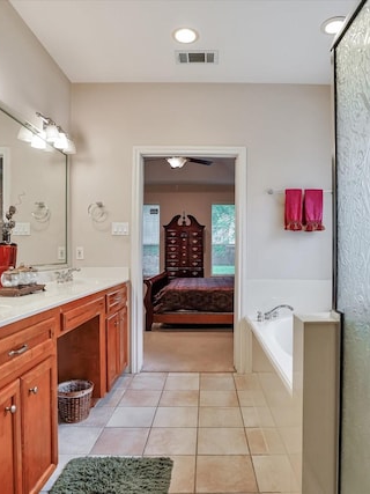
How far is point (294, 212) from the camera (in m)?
2.846
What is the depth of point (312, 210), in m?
2.861
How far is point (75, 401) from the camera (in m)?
2.029
